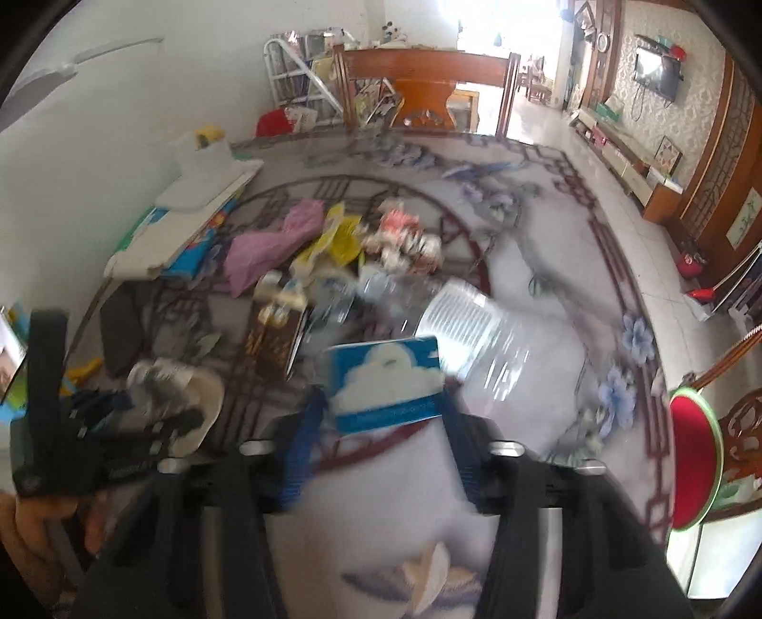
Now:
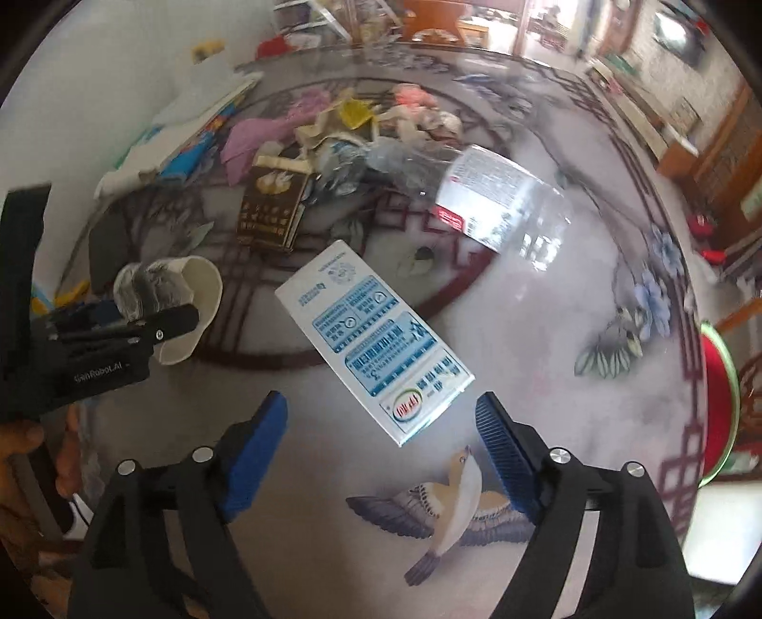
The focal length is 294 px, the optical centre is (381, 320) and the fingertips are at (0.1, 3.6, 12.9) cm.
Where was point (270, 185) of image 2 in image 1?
[270, 318]
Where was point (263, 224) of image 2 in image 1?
[266, 350]
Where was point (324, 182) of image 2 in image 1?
[317, 314]
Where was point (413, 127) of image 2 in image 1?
[397, 257]
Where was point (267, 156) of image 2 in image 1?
[267, 290]
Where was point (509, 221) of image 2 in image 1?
[474, 358]
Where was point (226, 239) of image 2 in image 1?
[233, 355]
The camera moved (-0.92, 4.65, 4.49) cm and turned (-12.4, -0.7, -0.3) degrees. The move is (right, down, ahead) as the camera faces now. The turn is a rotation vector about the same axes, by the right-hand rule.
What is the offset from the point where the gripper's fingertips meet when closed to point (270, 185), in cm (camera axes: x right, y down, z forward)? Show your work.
In image 1: (270, 318)
Lens distortion: too large to triangulate
Depth ≈ 19.3 cm
Right of the camera ≈ -8.4 cm
Down from the camera ≈ -10.2 cm
From the fingertips = (right, down, depth) - fingertips = (-8.4, -10.2, 19.3) - (0.1, 3.6, 12.9) = (-8.5, -13.8, 6.4) cm
Between the fingers? no
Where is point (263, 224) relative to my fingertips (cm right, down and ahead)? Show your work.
In image 1: (266, 350)
Lens distortion: too large to triangulate
Depth ≈ 19.9 cm
Right of the camera ≈ -8.9 cm
Down from the camera ≈ -7.3 cm
From the fingertips = (right, down, depth) - fingertips = (-8.9, -7.3, 19.9) - (0.1, 3.6, 12.9) = (-9.0, -10.9, 7.0) cm
Between the fingers? no
